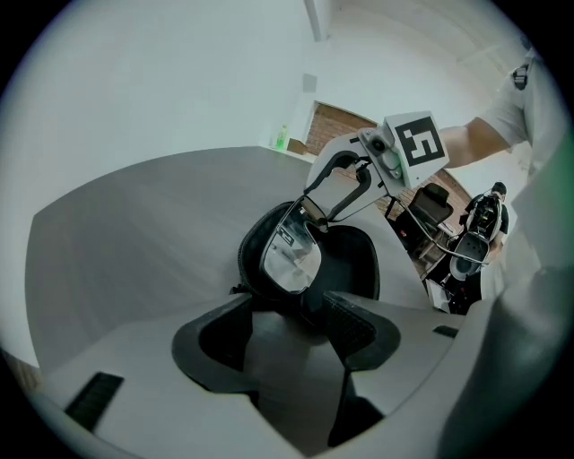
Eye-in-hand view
(1) I'd like the distance from the camera to pixel (405, 280). Give it in metres. Reply in plain English.
Solution: That's 0.180 m.
(2) dist pixel (252, 139) to pixel (374, 125) in metres? Reply in plain English.
Solution: About 1.457 m apart.
(3) For my depth test, please say which of pixel (169, 148) and pixel (252, 139) is the farther object. Reply in plain English.
Solution: Pixel (252, 139), by depth.
